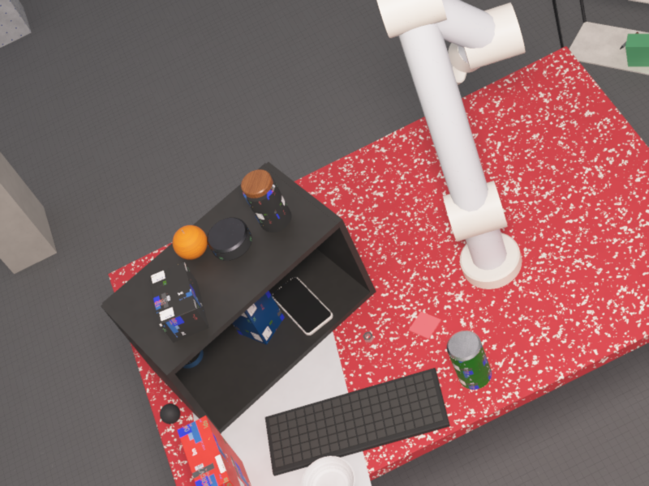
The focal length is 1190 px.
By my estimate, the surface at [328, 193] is 2.7 m from the camera.
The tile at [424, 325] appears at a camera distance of 2.4 m.
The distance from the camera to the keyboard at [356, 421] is 2.3 m.
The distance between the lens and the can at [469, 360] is 2.2 m.
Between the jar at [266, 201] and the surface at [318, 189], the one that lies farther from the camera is the surface at [318, 189].
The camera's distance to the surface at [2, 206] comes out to 3.8 m.
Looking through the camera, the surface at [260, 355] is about 2.5 m away.
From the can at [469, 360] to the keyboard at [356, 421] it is 0.3 m.
